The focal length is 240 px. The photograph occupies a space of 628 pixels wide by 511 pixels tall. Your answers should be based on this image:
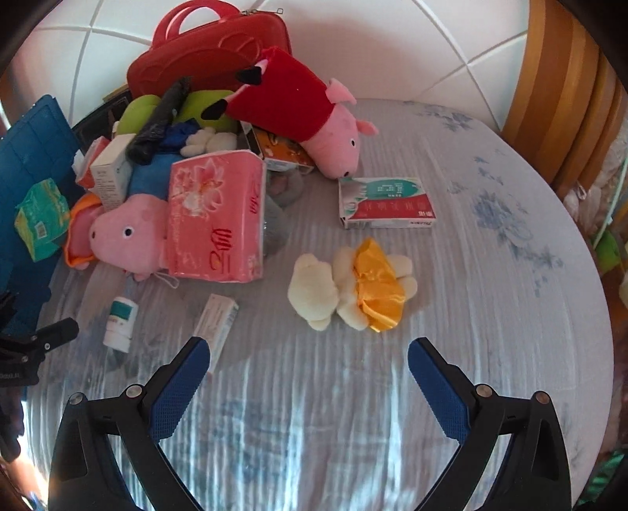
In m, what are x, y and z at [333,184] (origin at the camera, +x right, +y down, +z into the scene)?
(0.031, -0.109, 0.300)

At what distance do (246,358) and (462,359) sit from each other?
7.84 inches

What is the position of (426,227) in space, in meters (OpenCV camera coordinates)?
(0.136, -0.047, 0.254)

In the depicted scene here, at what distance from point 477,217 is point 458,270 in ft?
0.317

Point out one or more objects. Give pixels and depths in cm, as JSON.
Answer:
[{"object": "doll", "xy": [349, 285], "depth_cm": 19.2}]

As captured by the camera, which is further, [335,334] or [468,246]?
[468,246]

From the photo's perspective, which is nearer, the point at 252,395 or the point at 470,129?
the point at 252,395

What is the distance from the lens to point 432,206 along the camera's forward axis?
270mm

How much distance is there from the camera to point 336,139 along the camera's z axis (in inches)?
10.37

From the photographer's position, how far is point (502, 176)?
0.979ft

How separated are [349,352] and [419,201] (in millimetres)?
185

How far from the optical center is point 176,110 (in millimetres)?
237

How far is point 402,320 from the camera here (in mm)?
206

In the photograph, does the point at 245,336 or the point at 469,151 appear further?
the point at 469,151

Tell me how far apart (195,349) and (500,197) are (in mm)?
415

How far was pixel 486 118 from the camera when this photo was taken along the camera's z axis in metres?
0.442

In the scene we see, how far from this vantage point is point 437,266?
229 millimetres

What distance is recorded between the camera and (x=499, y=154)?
33.3 centimetres
